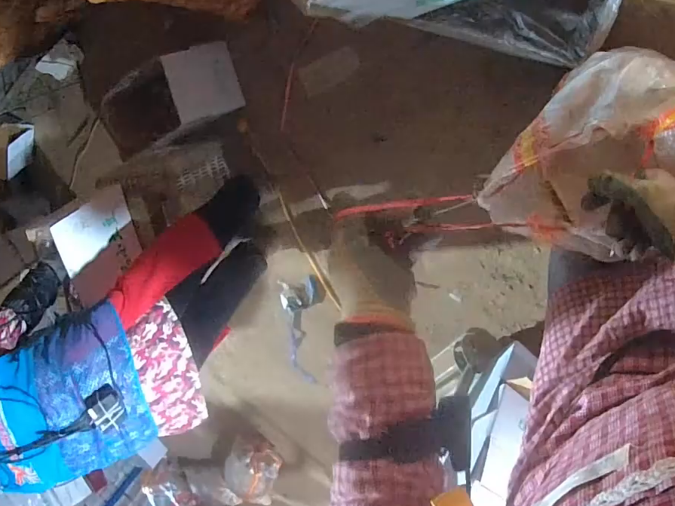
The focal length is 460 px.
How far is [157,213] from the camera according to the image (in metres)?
1.369

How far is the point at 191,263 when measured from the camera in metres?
1.200

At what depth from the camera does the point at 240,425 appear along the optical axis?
91.01 inches

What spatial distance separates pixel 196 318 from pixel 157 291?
0.237m

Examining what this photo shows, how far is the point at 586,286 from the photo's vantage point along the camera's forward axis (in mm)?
577

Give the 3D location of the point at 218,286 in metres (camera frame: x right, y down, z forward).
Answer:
(-0.370, 0.093, 1.404)

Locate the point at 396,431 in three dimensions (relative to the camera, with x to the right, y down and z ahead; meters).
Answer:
(0.045, 0.147, 0.362)

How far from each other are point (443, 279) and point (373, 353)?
3.168 ft

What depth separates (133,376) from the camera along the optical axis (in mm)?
948

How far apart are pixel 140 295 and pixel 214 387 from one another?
134.1cm

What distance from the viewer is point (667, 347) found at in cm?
30.2

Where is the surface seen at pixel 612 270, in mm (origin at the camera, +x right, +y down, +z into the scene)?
(378, 15, 564)

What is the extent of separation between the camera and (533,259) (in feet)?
3.754

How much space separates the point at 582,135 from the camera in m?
0.436

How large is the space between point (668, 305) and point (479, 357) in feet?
2.286

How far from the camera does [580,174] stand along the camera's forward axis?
0.491 m
